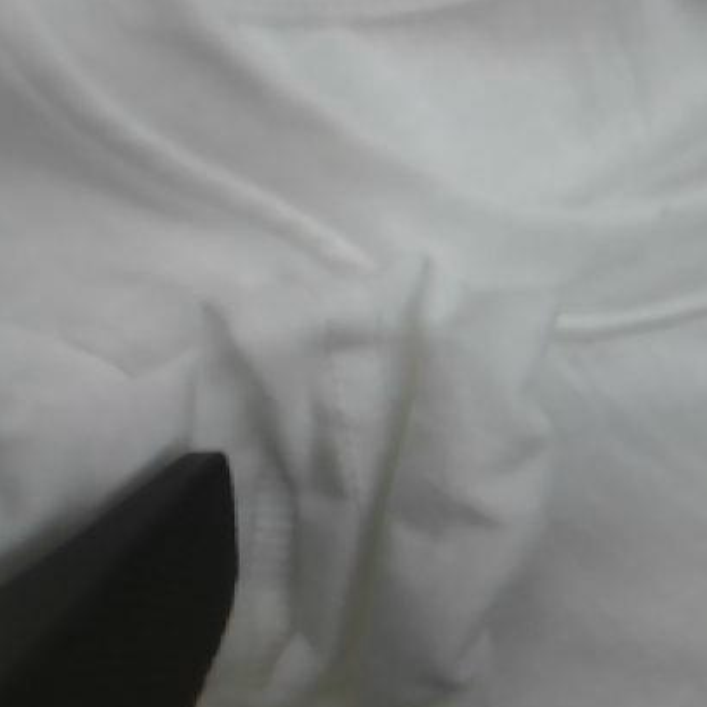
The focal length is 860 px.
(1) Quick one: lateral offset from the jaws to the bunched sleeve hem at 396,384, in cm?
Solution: 1.3 to the left
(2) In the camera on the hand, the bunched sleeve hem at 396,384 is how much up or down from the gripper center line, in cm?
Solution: 1.7 up
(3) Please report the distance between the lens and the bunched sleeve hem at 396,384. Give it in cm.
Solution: 12.0
